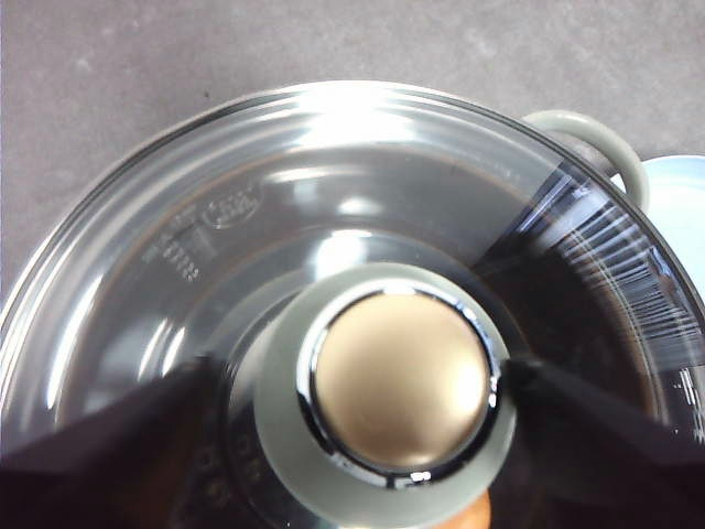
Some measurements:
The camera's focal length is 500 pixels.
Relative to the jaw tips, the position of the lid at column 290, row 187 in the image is higher.
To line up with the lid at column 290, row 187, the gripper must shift left.
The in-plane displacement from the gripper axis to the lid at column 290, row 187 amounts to 3.0cm left and 2.9cm up.
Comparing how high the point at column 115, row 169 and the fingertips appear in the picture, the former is higher.
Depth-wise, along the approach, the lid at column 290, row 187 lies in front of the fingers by 9.3cm.
